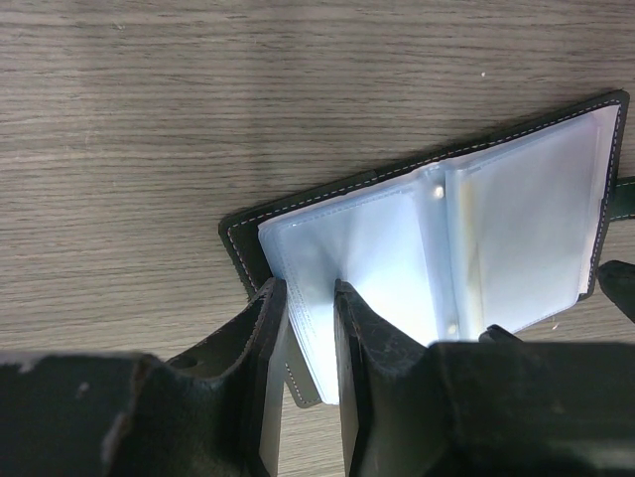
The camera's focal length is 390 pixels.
1. In order to align with the card holder at column 438, row 236, should the arm translate left or right?
Options: left | right
right
2. What's the forward offset of the card holder at column 438, row 236 from the fingertips along the tool axis?
0.016 m
